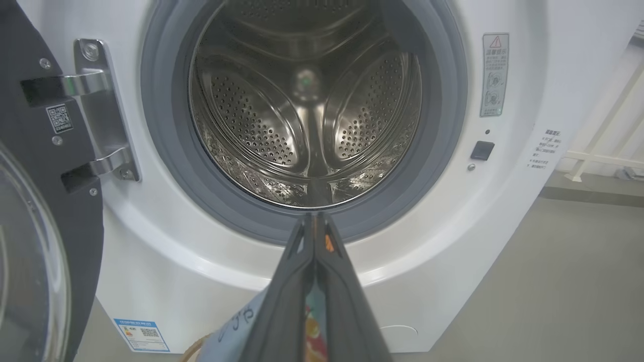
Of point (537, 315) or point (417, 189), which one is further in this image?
point (537, 315)

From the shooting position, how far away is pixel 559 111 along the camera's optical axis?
24.7cm

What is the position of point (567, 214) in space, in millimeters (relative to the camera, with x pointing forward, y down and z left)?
(1108, 178, -1136)

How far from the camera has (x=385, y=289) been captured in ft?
1.225

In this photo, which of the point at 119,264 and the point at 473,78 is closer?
the point at 473,78

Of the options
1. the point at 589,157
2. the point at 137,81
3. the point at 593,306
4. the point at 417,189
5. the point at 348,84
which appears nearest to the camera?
the point at 137,81

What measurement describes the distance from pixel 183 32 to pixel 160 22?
0.75 inches

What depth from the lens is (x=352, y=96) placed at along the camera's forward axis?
0.535 metres

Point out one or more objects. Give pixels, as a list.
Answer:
- washing machine door (29, 201)

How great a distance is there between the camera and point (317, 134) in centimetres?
58.6

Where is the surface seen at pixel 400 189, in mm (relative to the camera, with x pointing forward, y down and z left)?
(313, 17, -99)

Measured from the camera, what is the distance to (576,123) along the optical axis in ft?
0.833

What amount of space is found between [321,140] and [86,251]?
460 millimetres

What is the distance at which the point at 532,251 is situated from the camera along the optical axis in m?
0.852

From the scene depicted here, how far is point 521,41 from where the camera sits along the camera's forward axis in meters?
0.223

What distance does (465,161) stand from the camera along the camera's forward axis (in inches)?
11.37

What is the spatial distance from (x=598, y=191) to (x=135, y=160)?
1.839 m

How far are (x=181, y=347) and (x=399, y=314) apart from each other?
37.6 cm
